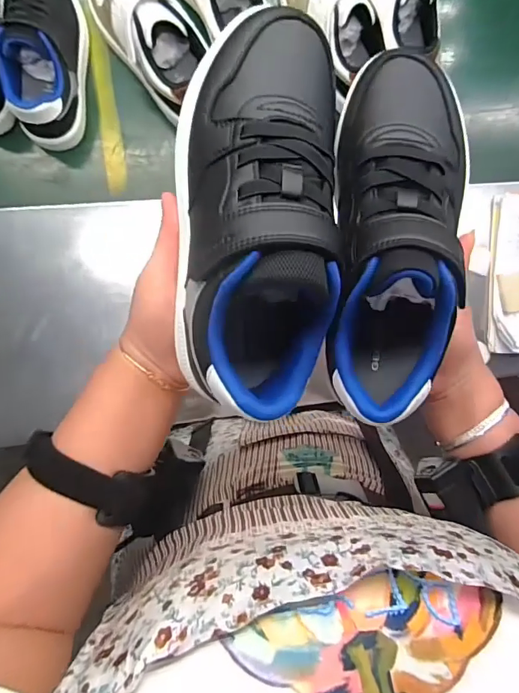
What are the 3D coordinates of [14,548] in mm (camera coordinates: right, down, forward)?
(-141, 118, 287)

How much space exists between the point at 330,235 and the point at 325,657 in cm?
17.9

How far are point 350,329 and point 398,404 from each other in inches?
1.91

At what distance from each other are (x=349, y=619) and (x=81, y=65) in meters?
0.608

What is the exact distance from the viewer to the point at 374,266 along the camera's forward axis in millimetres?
221

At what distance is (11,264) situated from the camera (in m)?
0.547

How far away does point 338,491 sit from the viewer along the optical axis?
13.10 inches

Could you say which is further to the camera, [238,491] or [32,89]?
[32,89]

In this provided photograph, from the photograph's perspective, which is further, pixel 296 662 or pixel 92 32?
pixel 92 32

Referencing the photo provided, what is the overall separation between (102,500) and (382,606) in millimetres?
191

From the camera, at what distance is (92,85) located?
55.9cm

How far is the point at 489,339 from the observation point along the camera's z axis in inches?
22.92

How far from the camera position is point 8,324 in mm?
562

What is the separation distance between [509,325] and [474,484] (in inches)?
13.30

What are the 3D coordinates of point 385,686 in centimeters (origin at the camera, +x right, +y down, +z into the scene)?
(4.8, 12.7, 16.8)

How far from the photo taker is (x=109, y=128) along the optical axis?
0.567 m

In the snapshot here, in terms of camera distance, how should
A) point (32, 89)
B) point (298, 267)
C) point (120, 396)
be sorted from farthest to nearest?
point (32, 89)
point (120, 396)
point (298, 267)

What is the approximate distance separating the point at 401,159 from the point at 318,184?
53mm

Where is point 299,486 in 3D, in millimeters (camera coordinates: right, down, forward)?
(32, 103, 336)

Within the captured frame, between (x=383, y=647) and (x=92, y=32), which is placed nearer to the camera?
(x=383, y=647)

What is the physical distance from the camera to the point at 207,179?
0.239m

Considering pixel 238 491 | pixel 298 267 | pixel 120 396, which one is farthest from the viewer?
pixel 238 491

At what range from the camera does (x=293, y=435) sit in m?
0.420
